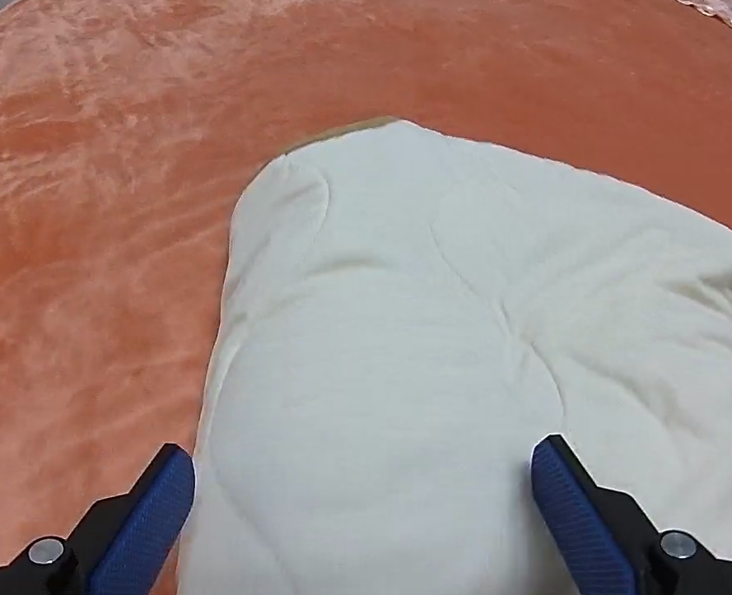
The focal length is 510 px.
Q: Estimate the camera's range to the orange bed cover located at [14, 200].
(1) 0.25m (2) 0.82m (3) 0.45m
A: 1
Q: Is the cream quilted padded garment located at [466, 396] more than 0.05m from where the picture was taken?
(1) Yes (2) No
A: 1
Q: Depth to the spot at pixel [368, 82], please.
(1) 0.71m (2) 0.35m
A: 2
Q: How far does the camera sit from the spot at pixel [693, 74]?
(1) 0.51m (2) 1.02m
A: 1
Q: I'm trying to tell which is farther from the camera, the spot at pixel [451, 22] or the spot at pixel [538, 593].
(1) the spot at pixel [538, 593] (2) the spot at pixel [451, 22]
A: 2
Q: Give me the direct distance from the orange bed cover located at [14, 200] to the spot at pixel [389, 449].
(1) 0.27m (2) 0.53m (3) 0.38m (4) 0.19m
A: 1
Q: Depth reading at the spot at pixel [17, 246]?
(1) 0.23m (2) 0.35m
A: 1
